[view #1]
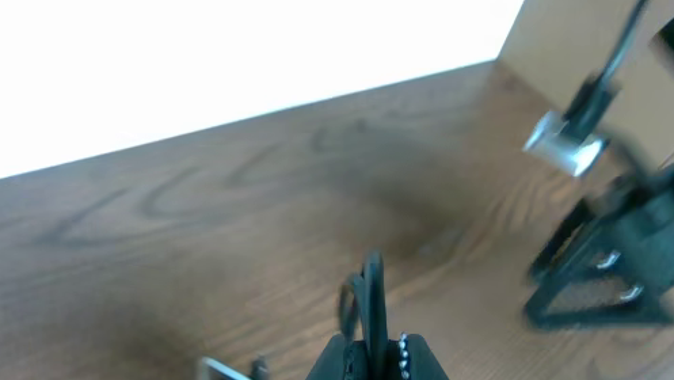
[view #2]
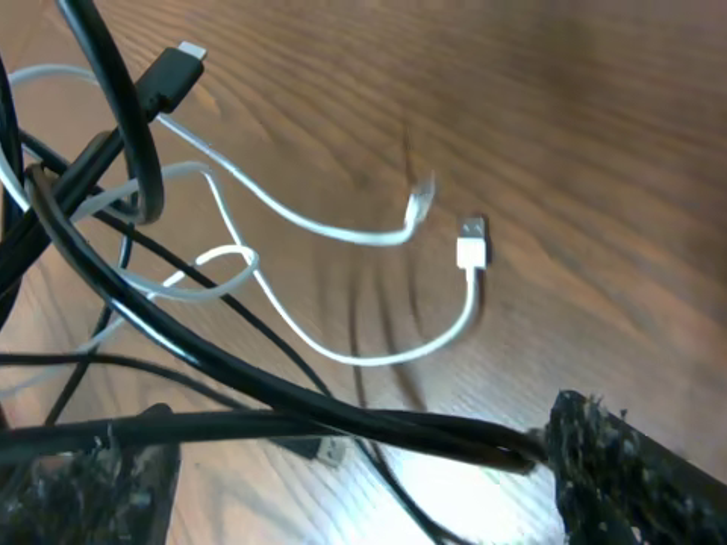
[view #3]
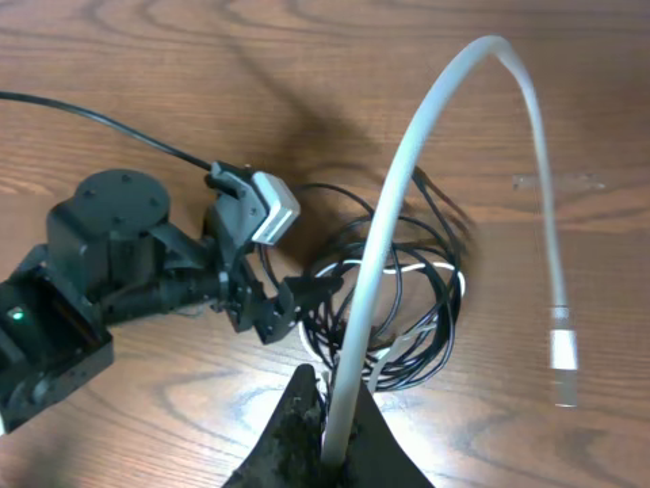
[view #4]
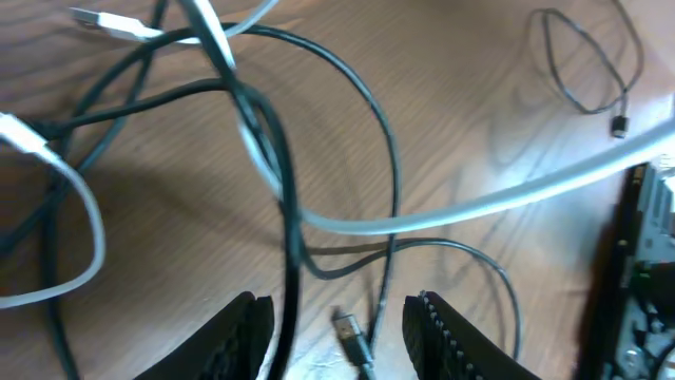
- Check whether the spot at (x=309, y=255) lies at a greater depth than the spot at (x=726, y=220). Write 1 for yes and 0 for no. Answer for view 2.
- 1
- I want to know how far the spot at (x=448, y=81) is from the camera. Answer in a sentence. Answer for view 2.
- It's 28.7 centimeters away.
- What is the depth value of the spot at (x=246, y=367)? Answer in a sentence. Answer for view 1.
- It's roughly 41.2 centimeters from the lens.
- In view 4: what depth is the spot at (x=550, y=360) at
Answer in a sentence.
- I'd say 29.1 centimeters.
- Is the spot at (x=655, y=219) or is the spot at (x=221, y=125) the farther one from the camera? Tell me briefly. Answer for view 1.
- The spot at (x=221, y=125), I'd say.
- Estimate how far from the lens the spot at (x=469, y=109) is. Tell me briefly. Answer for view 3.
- 45.3 centimeters.
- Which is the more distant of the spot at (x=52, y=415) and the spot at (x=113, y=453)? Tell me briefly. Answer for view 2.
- The spot at (x=52, y=415).
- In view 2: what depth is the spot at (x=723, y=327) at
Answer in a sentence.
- The camera is 19.4 centimeters from the spot at (x=723, y=327).
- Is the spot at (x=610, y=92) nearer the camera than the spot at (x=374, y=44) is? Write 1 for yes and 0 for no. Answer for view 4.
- 0
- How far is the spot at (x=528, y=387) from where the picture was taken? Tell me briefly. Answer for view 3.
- Roughly 41.6 centimeters.
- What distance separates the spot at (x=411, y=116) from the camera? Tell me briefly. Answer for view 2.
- Approximately 29.6 centimeters.
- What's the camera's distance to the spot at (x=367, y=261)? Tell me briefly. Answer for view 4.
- 23.8 centimeters from the camera.
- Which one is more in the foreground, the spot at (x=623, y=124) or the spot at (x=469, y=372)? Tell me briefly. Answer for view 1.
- The spot at (x=469, y=372).
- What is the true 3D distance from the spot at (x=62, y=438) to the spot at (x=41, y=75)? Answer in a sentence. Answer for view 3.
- It comes to 47.4 centimeters.
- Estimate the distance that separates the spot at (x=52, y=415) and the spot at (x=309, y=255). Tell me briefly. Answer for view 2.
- Somewhere around 32.3 centimeters.
